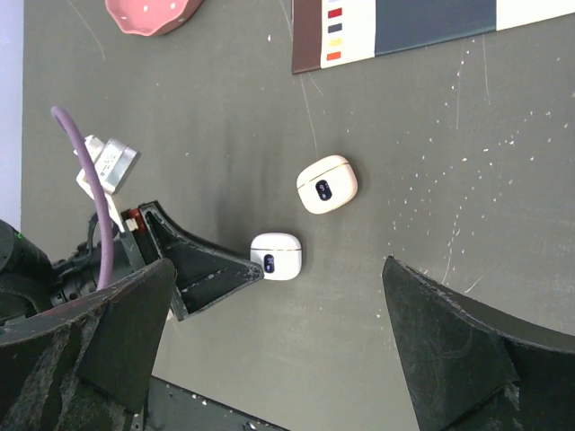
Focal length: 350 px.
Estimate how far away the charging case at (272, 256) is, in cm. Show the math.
Actual size ≈ 5.0 cm
Edge pixels: (251, 256), (301, 256)
Size in the image = 301 - 251 = 50 px
Distance = focal length * actual size / size in the image = 350 * 5.0 / 50 = 35.0 cm
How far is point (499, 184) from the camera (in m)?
0.263
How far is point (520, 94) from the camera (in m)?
0.255
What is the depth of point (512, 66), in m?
0.258
